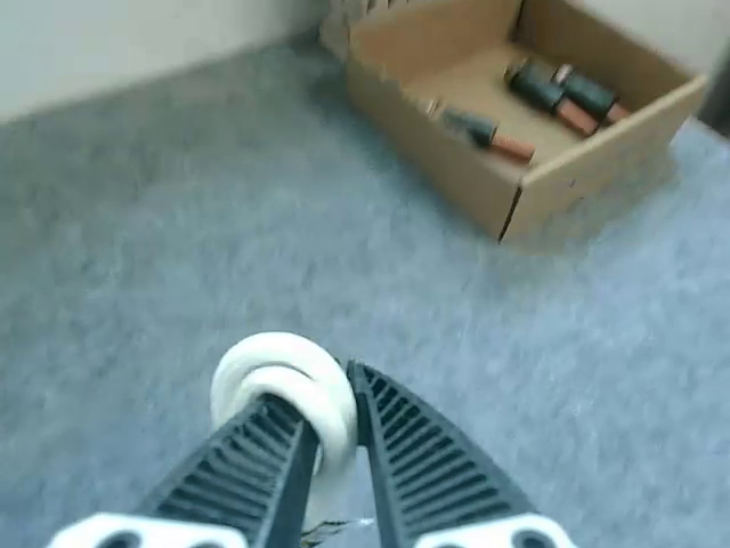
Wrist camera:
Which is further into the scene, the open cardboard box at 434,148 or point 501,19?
Point 501,19.
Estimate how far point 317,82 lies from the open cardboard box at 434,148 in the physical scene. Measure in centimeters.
12.2 centimeters.
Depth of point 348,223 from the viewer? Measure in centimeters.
30.2 centimeters.
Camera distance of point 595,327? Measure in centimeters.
27.0 centimeters.
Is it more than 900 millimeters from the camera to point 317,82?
No.
